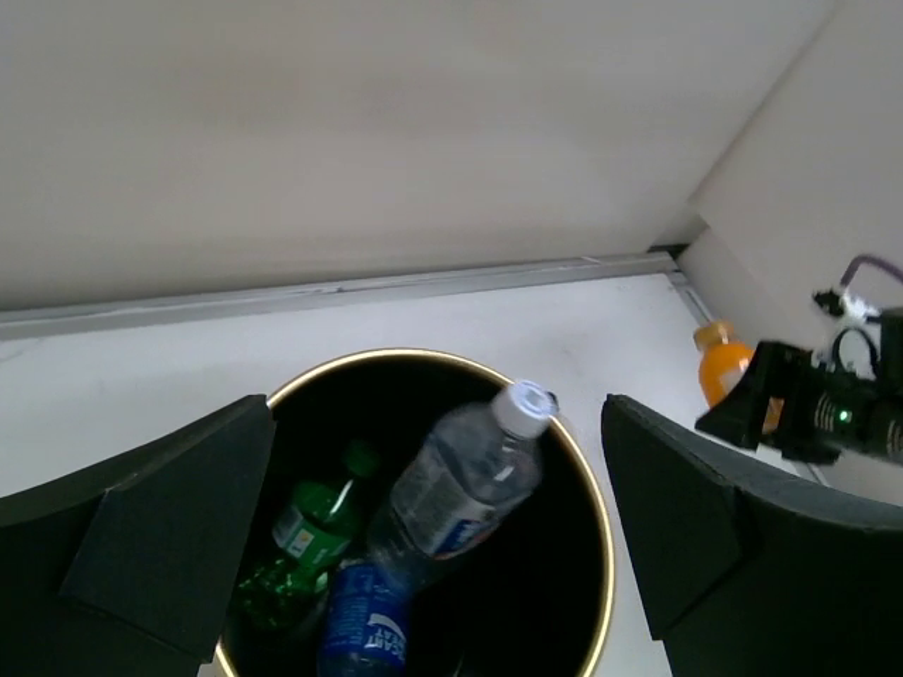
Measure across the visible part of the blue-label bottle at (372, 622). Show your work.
True size ~ 5.9 cm
Edge pixels: (327, 617), (409, 627)
Size in pixels = sqrt((409 - 327)**2 + (627 - 617)**2) = 83 px
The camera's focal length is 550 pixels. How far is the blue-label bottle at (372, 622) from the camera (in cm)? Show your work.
Distance = focal length * true size / size in pixels = 550 * 5.9 / 83 = 39.1 cm
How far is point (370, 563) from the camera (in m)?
0.41
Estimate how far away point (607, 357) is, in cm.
75.8
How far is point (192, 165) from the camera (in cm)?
51.7
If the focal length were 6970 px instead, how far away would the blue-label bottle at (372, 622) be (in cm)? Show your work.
Distance = focal length * true size / size in pixels = 6970 * 5.9 / 83 = 495.5 cm
